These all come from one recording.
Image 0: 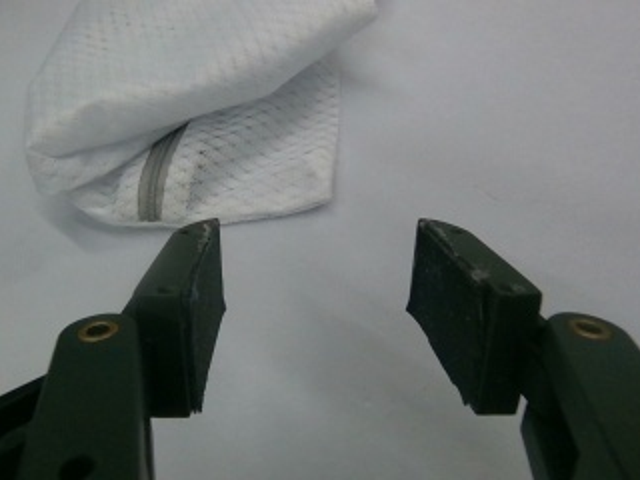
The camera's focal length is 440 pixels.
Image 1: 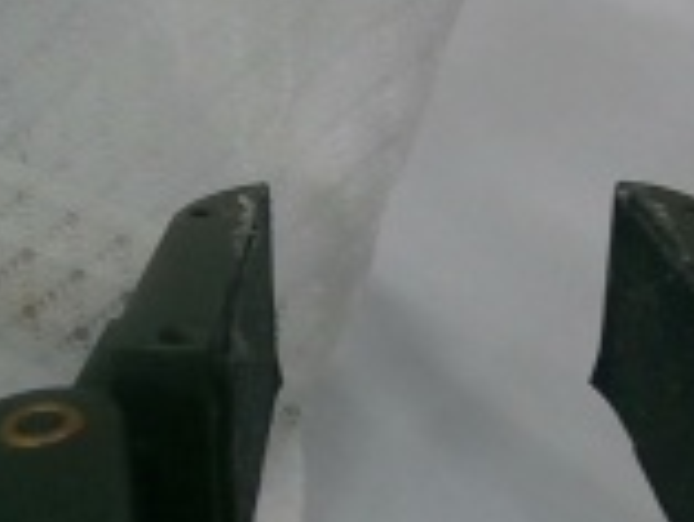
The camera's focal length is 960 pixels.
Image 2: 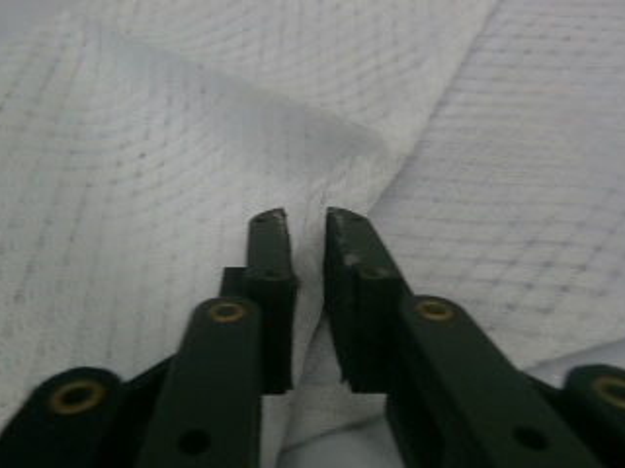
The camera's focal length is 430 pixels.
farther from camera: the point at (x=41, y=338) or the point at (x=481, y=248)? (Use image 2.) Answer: The point at (x=481, y=248), by depth.
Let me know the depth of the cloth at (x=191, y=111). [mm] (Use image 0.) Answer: It's roughly 172 mm from the lens.
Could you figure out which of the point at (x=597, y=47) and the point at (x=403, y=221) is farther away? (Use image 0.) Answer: That would be the point at (x=597, y=47).
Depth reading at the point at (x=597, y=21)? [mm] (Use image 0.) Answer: Its depth is about 220 mm.
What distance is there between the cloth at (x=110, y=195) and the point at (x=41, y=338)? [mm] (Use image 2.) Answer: Approximately 39 mm.
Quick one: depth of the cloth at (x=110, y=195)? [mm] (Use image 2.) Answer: The camera is 108 mm from the cloth at (x=110, y=195).
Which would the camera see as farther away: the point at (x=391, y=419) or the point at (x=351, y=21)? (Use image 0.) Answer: The point at (x=351, y=21) sits farther back.
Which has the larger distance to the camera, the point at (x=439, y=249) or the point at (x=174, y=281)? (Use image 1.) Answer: The more distant is the point at (x=439, y=249).
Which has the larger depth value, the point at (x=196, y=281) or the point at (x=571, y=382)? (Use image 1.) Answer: The point at (x=571, y=382) lies farther out.
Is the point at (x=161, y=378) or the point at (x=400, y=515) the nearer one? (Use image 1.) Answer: That would be the point at (x=161, y=378).
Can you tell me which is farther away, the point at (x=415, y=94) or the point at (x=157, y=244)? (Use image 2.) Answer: The point at (x=415, y=94), it's more distant.
